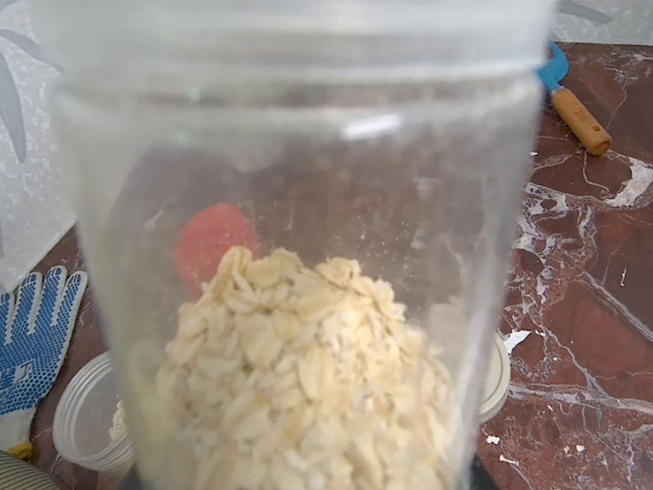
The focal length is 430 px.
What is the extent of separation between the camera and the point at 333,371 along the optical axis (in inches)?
2.65

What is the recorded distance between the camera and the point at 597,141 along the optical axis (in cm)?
42.6

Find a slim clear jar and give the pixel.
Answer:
(297, 153)

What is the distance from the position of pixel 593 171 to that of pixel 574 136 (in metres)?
0.050

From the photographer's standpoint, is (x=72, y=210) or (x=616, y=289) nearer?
(x=616, y=289)

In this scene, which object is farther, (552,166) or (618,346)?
(552,166)

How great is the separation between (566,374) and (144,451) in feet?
1.126

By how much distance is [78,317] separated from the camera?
19.27 inches

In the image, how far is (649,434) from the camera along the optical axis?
0.304m

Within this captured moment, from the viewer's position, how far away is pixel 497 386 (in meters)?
0.327

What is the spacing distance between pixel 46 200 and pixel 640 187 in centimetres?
70.1

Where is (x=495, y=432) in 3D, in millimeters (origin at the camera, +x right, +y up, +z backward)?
(123, -126, -328)

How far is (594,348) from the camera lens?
34.1 cm

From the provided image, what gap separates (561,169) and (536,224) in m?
0.075

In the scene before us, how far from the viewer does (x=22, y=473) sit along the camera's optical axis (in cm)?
34.3

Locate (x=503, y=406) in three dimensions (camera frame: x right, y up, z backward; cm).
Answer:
(13.3, -11.2, -33.6)

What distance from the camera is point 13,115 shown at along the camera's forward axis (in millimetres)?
523

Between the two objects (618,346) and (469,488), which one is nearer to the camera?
(469,488)
